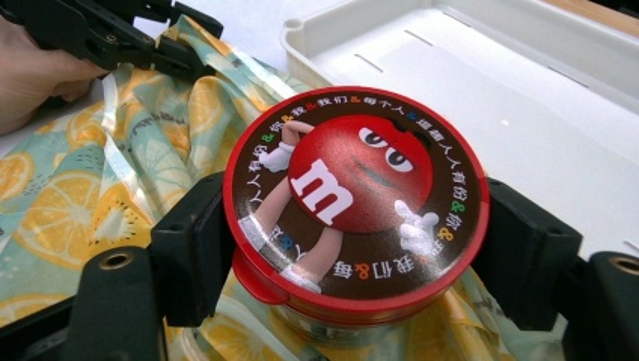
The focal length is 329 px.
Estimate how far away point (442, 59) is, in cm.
28.7
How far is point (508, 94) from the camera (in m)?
0.258
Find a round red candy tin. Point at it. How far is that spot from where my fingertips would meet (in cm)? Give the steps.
Where the fingertips would meet: pixel (344, 199), depth ≈ 11.2 cm
Round red candy tin: pixel (354, 203), depth ≈ 8.0 cm
Ahead = object depth − fingertip depth = 8.0 − 11.2 = -3.2 cm
Right of the fingertips ≈ 0.0 cm
Down from the fingertips ≈ -0.1 cm
Straight-line distance = √(ahead² + right² + down²) = √((-3.2)² + 0.0² + (-0.1)²) = 3.2 cm
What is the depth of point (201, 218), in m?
0.074
